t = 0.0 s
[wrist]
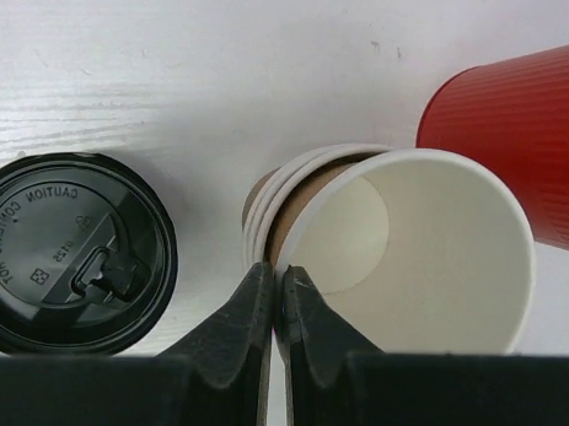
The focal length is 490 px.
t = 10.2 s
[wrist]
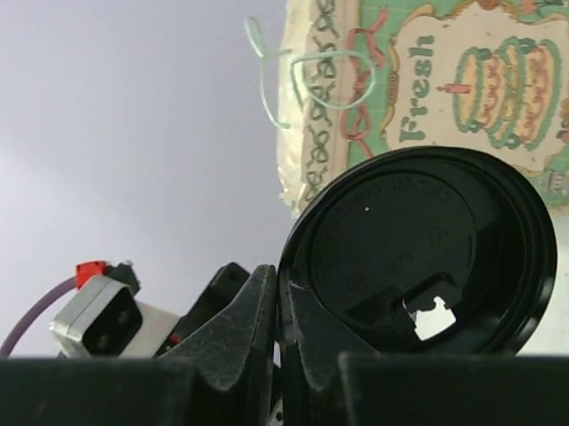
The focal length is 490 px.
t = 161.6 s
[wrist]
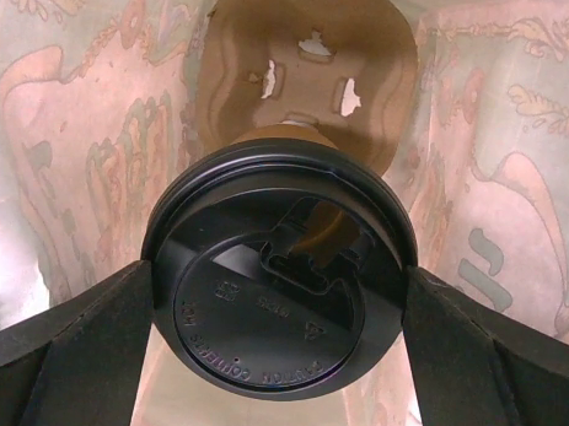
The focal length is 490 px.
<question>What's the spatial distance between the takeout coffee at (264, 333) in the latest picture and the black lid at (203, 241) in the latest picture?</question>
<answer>Between the takeout coffee at (264, 333) in the latest picture and the black lid at (203, 241) in the latest picture, the distance is 1.3 inches.</answer>
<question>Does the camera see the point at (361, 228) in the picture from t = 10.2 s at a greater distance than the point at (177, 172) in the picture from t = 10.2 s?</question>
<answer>No.</answer>
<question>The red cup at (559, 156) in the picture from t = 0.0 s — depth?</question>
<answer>The red cup at (559, 156) in the picture from t = 0.0 s appears at a camera distance of 7.7 inches.</answer>
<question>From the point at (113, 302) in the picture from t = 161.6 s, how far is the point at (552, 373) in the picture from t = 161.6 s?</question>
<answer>The real-world distance between the point at (113, 302) in the picture from t = 161.6 s and the point at (552, 373) in the picture from t = 161.6 s is approximately 3.5 inches.</answer>
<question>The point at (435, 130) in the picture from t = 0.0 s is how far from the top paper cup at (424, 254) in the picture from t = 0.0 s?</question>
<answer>From the top paper cup at (424, 254) in the picture from t = 0.0 s to the point at (435, 130) in the picture from t = 0.0 s it is 4.4 inches.</answer>
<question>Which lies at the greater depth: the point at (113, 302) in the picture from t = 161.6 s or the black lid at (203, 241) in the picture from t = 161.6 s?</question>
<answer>When the point at (113, 302) in the picture from t = 161.6 s and the black lid at (203, 241) in the picture from t = 161.6 s are compared by camera distance, the farther is the black lid at (203, 241) in the picture from t = 161.6 s.</answer>
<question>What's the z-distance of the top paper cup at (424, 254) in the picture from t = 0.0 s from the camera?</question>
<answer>The top paper cup at (424, 254) in the picture from t = 0.0 s sits 8.1 inches from the camera.</answer>
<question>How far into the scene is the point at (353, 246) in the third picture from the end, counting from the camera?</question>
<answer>Along the camera's viewing axis, the point at (353, 246) in the third picture from the end is 9.3 inches out.</answer>
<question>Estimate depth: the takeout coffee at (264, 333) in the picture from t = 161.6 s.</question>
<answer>The z-distance from the camera to the takeout coffee at (264, 333) in the picture from t = 161.6 s is 5.7 inches.</answer>
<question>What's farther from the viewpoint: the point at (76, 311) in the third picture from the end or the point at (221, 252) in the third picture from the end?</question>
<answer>Between the point at (76, 311) in the third picture from the end and the point at (221, 252) in the third picture from the end, the object deeper in the scene is the point at (221, 252) in the third picture from the end.</answer>
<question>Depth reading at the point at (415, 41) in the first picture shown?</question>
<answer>The point at (415, 41) in the first picture shown sits 11.9 inches from the camera.</answer>
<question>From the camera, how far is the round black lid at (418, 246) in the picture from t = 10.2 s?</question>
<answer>The round black lid at (418, 246) in the picture from t = 10.2 s lies at roughly 6.4 inches from the camera.</answer>
